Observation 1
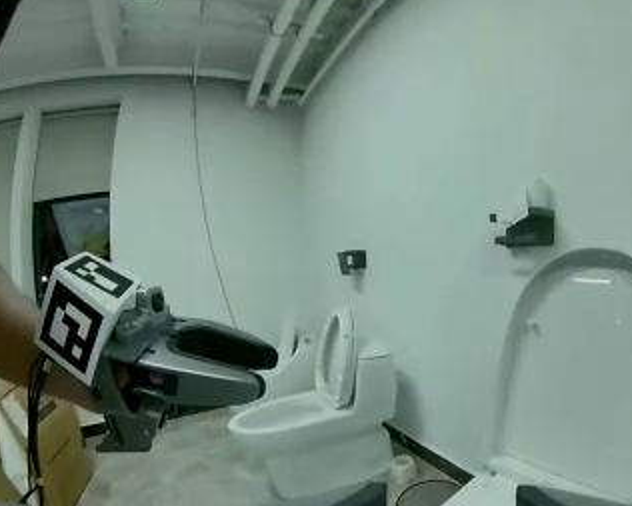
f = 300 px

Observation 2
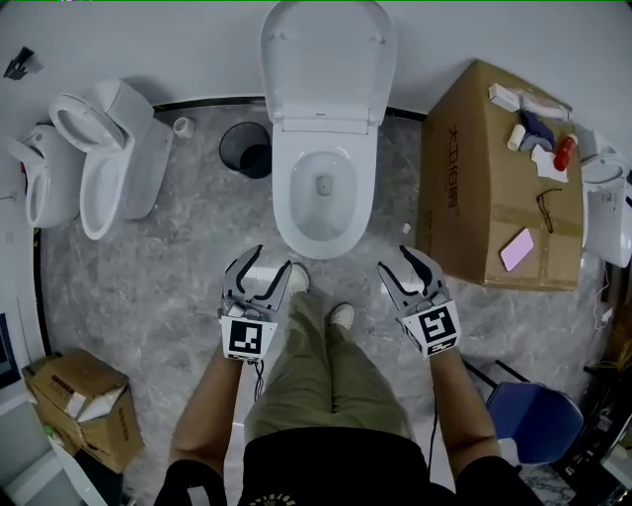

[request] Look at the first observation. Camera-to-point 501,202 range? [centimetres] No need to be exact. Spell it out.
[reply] Eighty-seven centimetres
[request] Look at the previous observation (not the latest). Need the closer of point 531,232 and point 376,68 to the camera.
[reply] Point 531,232
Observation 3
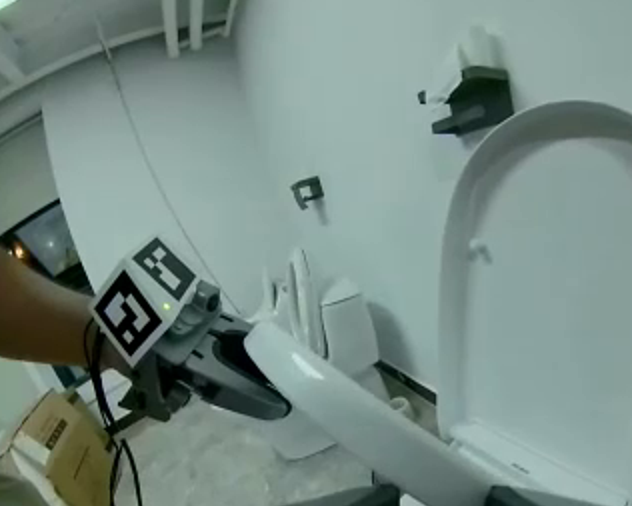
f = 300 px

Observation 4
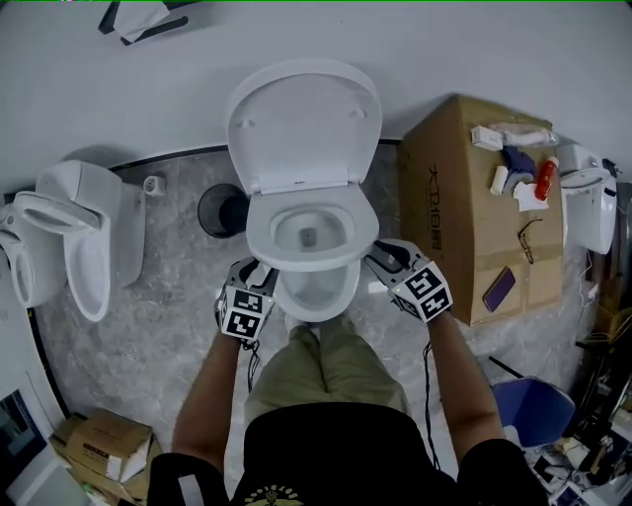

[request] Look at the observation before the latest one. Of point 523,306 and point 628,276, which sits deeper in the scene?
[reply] Point 523,306
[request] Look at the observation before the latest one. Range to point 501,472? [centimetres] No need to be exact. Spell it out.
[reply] Thirty-four centimetres
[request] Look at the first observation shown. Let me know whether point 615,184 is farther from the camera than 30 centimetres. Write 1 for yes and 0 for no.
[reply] 1
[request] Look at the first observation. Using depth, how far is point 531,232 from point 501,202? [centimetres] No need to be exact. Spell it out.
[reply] Twenty-one centimetres
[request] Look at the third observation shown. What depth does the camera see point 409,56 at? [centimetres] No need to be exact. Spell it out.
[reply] Seventy-five centimetres
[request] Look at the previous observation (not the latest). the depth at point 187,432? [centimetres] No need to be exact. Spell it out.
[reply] One hundred eighty-nine centimetres
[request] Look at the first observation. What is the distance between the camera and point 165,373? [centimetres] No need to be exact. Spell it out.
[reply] Twenty-three centimetres
